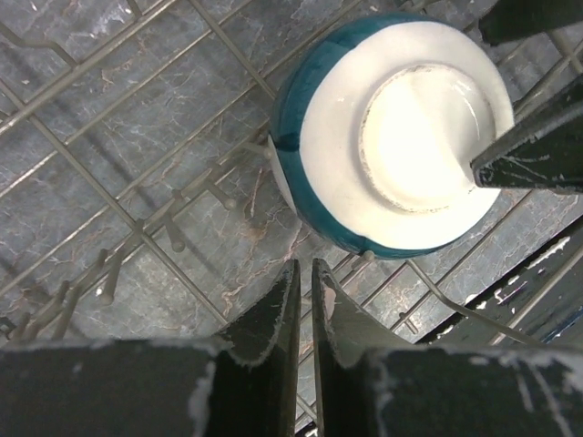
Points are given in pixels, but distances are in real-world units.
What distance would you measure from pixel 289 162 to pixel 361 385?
0.432 feet

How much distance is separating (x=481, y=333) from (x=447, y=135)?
215 millimetres

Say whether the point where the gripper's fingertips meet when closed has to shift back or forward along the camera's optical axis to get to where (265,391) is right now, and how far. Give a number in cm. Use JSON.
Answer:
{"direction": "back", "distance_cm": 10.0}

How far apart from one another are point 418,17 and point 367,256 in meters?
0.100

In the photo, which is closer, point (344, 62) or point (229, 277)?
point (344, 62)

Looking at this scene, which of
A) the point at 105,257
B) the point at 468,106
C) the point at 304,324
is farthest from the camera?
the point at 304,324

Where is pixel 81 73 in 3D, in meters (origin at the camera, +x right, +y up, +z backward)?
(-0.120, 0.083, -0.231)

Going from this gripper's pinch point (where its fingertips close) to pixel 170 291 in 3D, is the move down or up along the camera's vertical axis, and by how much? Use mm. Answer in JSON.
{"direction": "down", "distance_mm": 29}

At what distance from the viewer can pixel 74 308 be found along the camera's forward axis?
255 mm

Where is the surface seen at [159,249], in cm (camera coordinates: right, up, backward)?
(-8.6, -2.1, -26.1)

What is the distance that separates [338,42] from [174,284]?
18.4 cm

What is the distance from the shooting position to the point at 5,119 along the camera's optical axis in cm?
24.5

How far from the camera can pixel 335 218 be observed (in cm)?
16.1

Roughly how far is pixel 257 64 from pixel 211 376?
0.858ft

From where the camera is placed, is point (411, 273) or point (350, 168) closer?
point (350, 168)

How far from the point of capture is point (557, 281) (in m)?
0.308

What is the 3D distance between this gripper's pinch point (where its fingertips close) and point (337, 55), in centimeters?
8.2

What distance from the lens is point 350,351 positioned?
6.8 cm

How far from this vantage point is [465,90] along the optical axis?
14.5cm

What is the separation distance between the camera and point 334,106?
14.7cm

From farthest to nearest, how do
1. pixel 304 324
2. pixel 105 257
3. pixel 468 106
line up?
1. pixel 304 324
2. pixel 105 257
3. pixel 468 106

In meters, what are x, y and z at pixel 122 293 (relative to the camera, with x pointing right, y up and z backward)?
(-0.109, -0.049, -0.259)

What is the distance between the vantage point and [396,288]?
28.8cm

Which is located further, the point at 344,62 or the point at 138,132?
the point at 138,132

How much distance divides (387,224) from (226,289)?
145 millimetres

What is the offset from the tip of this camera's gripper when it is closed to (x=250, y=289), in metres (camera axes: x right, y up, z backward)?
(-0.033, -0.030, -0.122)

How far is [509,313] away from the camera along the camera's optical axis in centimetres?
30.2
